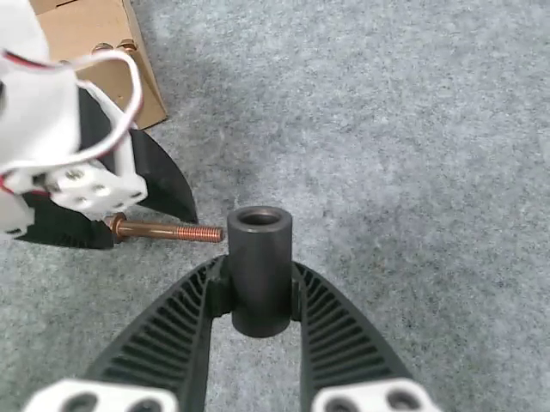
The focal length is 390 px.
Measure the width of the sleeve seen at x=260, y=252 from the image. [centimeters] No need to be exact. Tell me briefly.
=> Around 2 cm across.
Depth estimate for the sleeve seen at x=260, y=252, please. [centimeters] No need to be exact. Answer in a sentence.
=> That's 12 cm.
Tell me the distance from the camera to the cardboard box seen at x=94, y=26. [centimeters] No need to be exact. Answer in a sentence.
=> It's roughly 35 cm from the lens.
